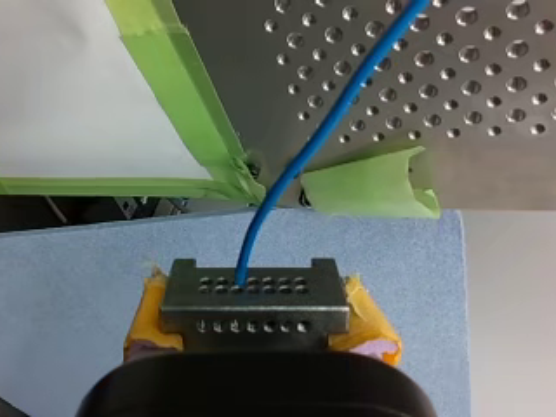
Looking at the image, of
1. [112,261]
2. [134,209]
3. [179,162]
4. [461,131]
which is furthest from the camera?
[134,209]

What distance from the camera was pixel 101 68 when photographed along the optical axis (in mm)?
324

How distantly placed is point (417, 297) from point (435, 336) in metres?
0.054

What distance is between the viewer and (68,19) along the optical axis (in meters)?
0.299

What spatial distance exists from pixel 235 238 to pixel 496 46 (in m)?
0.240

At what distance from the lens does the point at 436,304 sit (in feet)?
1.450

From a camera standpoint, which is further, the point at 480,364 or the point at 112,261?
the point at 480,364

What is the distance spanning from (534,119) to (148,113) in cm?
22.8

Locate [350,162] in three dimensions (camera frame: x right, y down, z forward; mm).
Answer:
(45, -29, 334)

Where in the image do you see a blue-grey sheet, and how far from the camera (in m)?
(49, 287), 0.506 m

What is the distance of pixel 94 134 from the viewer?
386mm

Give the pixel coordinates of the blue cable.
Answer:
(308, 146)

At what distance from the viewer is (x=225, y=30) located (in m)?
0.277

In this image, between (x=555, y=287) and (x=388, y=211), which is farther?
(x=555, y=287)

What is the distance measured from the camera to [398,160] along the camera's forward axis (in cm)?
31.2

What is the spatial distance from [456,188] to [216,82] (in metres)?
0.159

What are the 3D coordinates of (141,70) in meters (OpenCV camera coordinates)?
(-0.083, -0.084, 0.316)

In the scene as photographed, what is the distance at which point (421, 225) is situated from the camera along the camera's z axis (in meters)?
0.382

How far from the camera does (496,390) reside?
2.242ft
